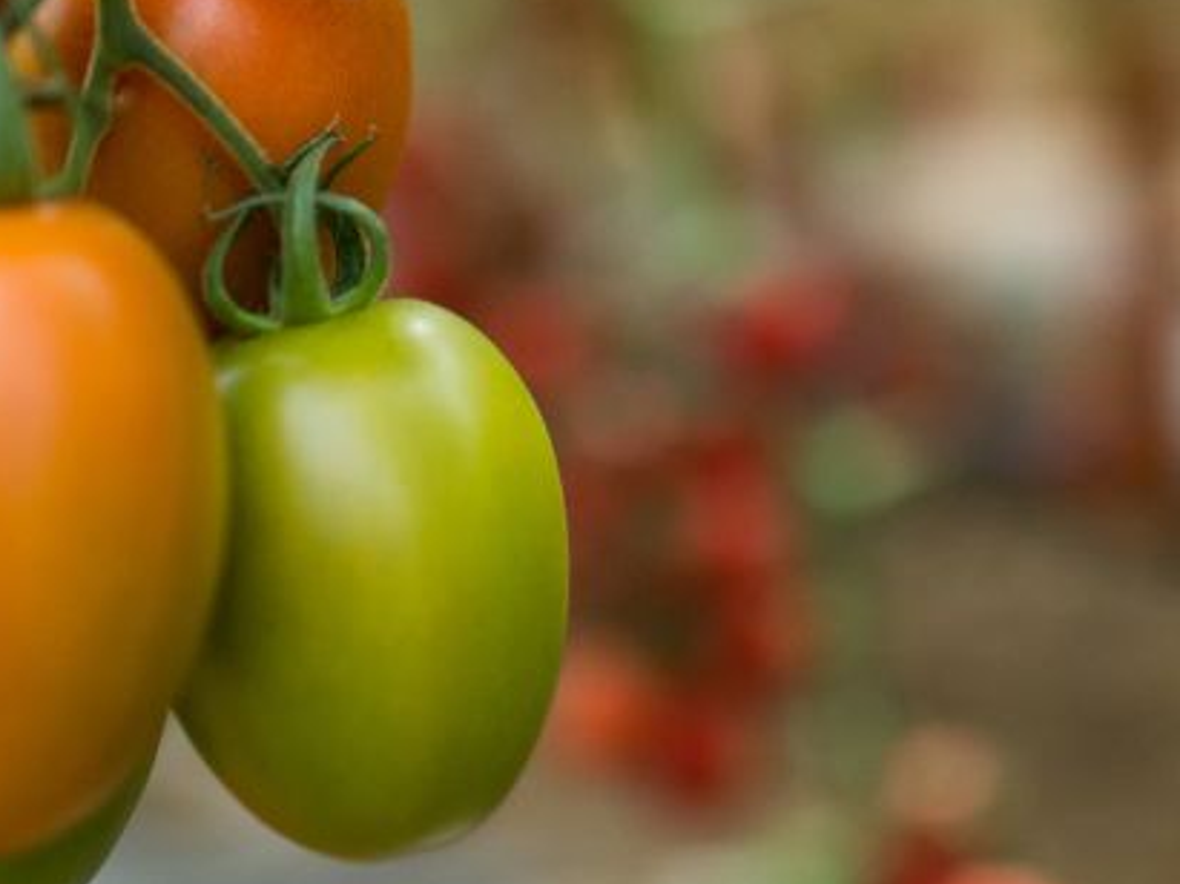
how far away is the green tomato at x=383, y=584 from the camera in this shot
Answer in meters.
Depth: 0.473 meters.
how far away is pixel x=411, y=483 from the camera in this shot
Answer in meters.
Depth: 0.476 meters.
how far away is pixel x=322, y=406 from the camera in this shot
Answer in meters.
Depth: 0.478 meters.
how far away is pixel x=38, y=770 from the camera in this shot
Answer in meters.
Depth: 0.445 meters.
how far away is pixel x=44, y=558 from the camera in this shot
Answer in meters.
Depth: 0.437 meters.
